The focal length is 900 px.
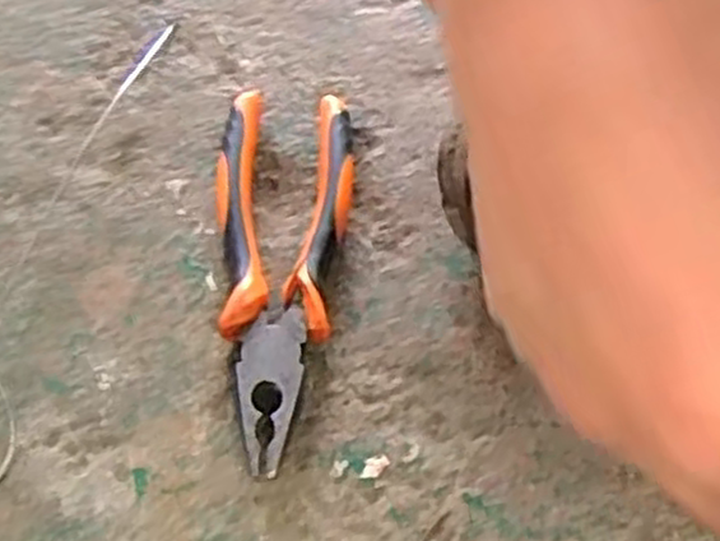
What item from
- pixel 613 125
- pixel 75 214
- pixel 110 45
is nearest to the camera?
pixel 613 125

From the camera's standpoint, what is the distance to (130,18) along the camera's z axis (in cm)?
50.4

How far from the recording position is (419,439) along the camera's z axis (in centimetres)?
40.9

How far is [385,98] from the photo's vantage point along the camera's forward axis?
48.7 cm

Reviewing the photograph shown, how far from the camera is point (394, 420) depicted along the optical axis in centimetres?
41.2

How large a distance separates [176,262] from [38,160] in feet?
0.312

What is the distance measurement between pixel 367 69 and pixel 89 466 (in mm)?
252

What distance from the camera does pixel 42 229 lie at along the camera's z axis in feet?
1.463

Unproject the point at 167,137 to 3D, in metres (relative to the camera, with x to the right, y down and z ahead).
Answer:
(-0.101, -0.070, 0.471)

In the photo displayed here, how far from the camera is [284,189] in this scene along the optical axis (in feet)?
1.519

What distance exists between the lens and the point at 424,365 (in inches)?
16.63

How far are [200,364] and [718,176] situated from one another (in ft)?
1.034

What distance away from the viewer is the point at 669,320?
0.141 meters

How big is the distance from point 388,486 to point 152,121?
0.225 m

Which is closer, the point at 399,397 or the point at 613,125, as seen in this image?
the point at 613,125

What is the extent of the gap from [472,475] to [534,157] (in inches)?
10.79

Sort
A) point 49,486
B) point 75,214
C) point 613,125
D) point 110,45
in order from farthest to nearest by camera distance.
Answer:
1. point 110,45
2. point 75,214
3. point 49,486
4. point 613,125

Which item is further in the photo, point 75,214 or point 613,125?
point 75,214

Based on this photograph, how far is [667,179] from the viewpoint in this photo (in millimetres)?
138

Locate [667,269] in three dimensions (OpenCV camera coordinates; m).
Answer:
(0.047, 0.000, 0.139)

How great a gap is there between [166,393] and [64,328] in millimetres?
60

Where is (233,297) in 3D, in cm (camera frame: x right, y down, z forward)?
(-5.7, 1.2, 40.7)

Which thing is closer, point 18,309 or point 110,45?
point 18,309
